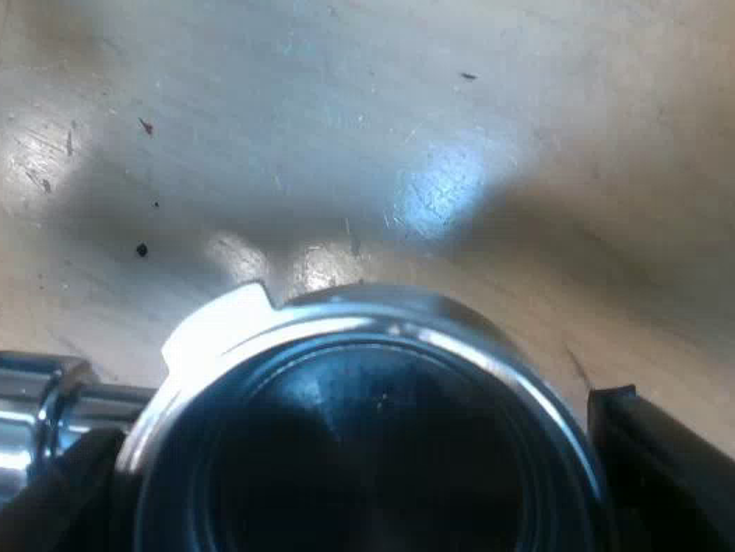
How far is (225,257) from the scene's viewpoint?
0.27 metres

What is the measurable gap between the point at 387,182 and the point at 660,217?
0.08 m

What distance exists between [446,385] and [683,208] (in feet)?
0.49

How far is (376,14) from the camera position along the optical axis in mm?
245

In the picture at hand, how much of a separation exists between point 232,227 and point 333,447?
16.1cm

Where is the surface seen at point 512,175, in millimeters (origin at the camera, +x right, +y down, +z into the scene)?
(41, -29, 243)

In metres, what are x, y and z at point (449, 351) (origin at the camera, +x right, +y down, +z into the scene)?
(0.010, 0.009, 0.101)

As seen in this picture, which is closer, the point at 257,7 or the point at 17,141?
the point at 257,7

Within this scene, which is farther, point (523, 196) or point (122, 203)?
point (122, 203)

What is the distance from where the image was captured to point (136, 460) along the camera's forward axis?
0.315ft

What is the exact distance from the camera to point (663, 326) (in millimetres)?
240

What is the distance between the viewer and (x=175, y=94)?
0.26 metres

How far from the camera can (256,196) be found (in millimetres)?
262

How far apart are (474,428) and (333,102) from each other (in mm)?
160

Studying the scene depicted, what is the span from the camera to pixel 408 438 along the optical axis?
0.11 metres

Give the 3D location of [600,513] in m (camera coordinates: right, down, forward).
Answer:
(0.027, 0.027, 0.100)

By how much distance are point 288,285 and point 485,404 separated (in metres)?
0.16

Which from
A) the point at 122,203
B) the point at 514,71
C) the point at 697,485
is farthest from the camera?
the point at 122,203

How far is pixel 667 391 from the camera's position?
24.3 centimetres

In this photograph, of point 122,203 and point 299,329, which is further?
point 122,203

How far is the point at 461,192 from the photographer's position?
0.25 m

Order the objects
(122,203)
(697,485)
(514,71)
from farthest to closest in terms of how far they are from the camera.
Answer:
(122,203) > (514,71) > (697,485)
